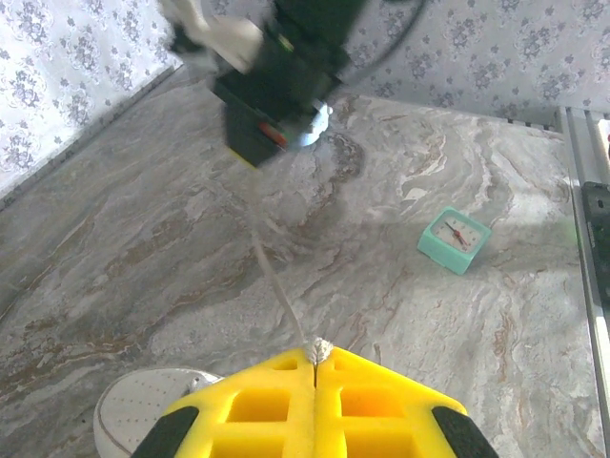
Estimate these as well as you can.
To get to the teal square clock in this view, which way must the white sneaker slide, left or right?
right

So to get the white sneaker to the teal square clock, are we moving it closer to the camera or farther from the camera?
farther

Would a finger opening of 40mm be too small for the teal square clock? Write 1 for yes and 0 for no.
1

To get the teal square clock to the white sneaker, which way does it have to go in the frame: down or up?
down

